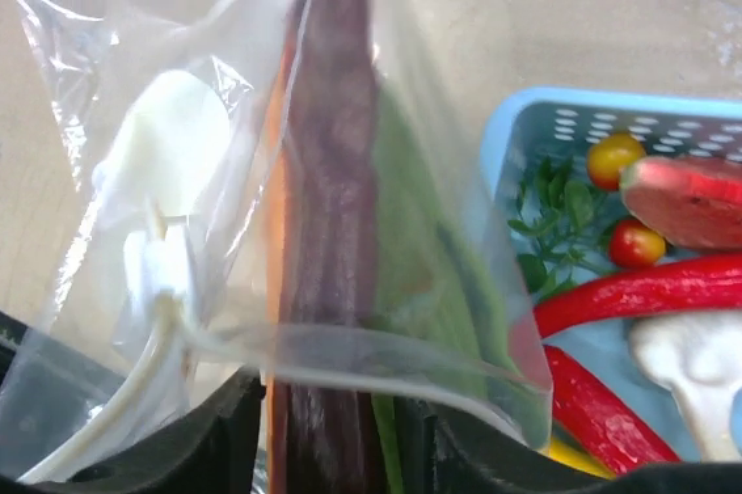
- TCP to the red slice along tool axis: 7.9 centimetres.
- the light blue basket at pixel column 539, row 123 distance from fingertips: 15.6 centimetres.
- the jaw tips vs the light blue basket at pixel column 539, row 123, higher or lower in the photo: Lower.
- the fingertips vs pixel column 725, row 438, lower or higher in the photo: Higher.
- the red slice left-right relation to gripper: Right.
